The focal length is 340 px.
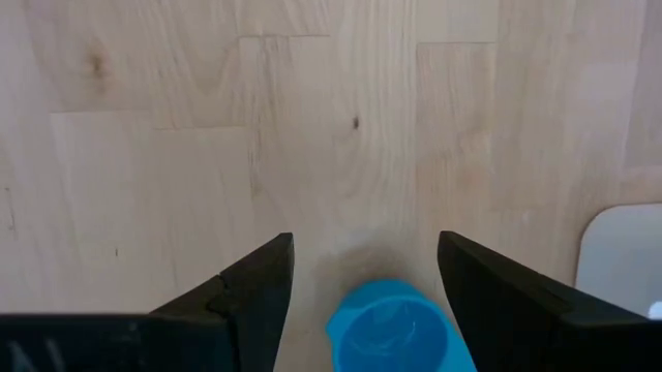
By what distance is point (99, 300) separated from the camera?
180 mm

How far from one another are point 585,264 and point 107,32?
0.305 m

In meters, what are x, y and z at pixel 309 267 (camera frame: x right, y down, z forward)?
(-0.013, 0.046, 0.195)

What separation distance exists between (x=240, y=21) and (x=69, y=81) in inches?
3.37

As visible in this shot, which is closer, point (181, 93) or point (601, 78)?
point (181, 93)

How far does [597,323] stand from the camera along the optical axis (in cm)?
5.0

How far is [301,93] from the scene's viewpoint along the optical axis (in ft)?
0.572

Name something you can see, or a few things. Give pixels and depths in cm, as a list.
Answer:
- light blue cup (393, 331): 20.7 cm

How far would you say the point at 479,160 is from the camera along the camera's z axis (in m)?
0.198

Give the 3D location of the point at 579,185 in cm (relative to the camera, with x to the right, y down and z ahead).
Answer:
(15.9, -0.2, 21.2)

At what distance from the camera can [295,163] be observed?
0.182 m

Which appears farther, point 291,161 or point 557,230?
point 557,230

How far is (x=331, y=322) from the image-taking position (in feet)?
0.561

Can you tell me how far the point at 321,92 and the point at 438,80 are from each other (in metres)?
0.066

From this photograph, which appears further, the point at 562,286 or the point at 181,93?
the point at 181,93

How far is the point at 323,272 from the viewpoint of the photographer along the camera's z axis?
197 mm

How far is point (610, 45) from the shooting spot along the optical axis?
19.6cm

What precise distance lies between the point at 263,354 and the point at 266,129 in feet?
0.403
